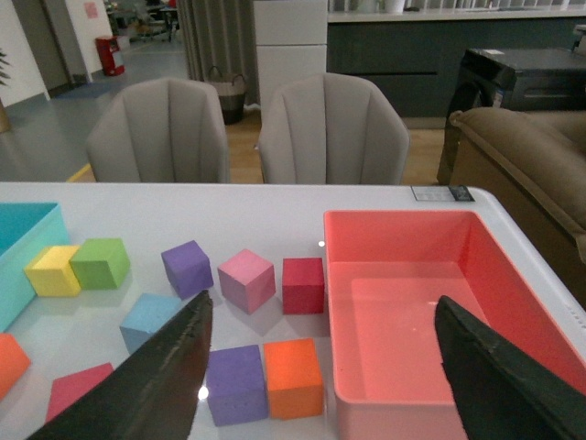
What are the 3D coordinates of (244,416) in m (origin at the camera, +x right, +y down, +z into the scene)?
(-0.056, 0.217, 0.410)

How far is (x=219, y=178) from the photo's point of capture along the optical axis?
3.614 feet

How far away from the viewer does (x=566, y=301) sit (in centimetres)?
56.8

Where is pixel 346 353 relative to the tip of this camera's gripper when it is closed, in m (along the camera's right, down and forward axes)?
(0.064, 0.151, 0.389)

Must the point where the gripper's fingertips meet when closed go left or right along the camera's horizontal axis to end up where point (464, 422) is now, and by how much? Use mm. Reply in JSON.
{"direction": "right", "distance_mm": 33}

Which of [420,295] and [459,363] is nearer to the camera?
[459,363]

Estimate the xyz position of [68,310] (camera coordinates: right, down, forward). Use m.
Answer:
(-0.354, 0.135, 0.568)

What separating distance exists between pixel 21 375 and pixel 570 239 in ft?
3.982

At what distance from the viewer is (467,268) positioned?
603mm

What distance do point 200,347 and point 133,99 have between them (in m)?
1.184

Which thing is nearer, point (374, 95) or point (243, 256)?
point (243, 256)

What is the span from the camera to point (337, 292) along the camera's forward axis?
1.924 ft

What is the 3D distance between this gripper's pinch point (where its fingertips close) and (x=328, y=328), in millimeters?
455

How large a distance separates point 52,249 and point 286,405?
1.519ft

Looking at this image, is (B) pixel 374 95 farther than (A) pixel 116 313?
Yes

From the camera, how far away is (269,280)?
1.848ft

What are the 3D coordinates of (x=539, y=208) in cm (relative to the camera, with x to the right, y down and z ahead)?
(74.8, -4.8, 109.7)

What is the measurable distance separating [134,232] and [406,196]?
0.614 meters

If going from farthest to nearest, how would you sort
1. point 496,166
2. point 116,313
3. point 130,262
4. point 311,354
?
1. point 496,166
2. point 130,262
3. point 116,313
4. point 311,354

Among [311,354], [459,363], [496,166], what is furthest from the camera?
[496,166]

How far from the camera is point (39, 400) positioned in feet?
1.458

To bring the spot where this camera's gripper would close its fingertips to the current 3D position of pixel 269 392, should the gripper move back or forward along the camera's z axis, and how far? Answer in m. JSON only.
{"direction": "forward", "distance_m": 0.285}

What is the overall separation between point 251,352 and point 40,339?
1.085 feet

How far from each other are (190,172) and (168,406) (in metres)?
1.126

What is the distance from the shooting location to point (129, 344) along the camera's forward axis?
479mm

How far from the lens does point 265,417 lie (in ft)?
1.371

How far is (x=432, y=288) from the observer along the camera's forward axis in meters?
0.592
